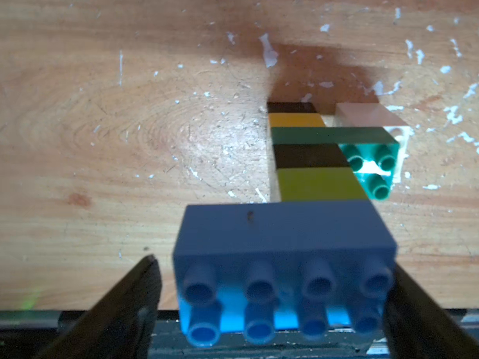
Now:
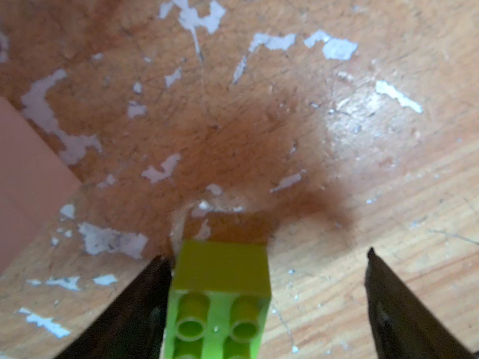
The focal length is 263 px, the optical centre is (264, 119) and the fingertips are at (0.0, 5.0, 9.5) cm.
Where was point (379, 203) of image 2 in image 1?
[452, 214]
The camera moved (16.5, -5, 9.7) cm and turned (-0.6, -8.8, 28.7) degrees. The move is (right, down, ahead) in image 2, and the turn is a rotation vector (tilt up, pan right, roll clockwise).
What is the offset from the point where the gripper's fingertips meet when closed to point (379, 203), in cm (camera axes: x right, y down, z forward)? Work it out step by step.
Same point in image 1: (452, 214)
Lens distortion: small
With the camera's turn undone = (452, 214) rotated by (0.6, 8.8, -28.7) degrees = (546, 97)
Shift in x = 546 − 379 = 167 px
Pixels from centre = 546 − 264 = 282 px
Depth = (focal length × move right − pixels from centre × move ahead) ÷ shift = (263 × 16.5 − 282 × 9.7) ÷ 167 = (4339.5 − 2735.4) ÷ 167 = 1604.1 ÷ 167 = 9.6 cm
Right of the camera ≈ 4.2 cm
Down from the camera ≈ 2.9 cm
From the fingertips = (right, down, depth) − fingertips = (4.2, 2.9, 9.6) − (0.0, 5.0, 9.5) = (4.2, -2.1, 0.1) cm
Would closing now pinch that exact spot? no
